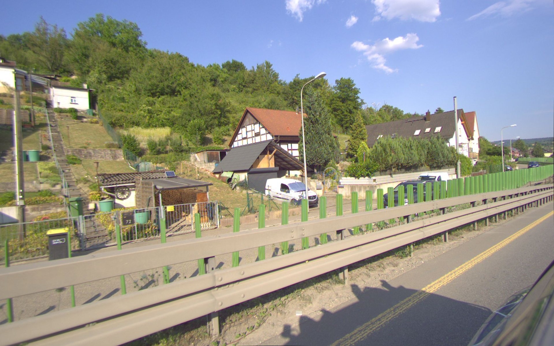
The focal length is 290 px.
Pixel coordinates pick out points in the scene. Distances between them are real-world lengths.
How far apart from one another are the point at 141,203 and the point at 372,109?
2678 inches

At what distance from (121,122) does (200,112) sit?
40.0ft

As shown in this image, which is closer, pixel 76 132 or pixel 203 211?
pixel 203 211

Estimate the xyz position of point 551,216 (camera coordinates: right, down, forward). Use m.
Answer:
(9.35, 1.50, 9.63)

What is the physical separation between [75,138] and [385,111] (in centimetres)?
6456

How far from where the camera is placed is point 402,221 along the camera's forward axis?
9002mm

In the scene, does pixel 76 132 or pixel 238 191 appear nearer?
pixel 238 191

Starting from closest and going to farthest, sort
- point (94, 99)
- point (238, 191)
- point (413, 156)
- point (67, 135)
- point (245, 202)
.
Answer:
point (245, 202) → point (238, 191) → point (413, 156) → point (67, 135) → point (94, 99)

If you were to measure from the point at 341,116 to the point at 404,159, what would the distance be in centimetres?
4982

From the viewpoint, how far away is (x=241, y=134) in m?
37.0

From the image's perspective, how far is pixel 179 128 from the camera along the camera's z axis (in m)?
43.8

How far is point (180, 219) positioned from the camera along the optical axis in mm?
15184

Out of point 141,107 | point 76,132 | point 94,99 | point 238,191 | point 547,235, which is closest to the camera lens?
point 547,235

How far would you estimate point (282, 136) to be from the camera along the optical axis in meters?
31.6

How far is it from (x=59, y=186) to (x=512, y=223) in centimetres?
2236

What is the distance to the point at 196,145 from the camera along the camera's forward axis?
3488 centimetres

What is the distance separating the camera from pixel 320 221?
46.3 ft

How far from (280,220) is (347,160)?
91.2ft

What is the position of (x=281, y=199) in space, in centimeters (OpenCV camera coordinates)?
(54, 196, 1982)

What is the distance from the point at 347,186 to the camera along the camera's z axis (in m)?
23.6

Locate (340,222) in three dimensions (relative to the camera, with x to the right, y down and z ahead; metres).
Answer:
(3.25, 2.43, 13.75)

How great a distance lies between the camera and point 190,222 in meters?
14.7
